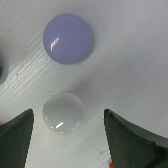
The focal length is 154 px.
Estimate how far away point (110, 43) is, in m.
0.16
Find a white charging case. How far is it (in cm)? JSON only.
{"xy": [63, 112], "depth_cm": 17.8}
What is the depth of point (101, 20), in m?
0.16
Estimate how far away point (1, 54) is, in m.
0.18
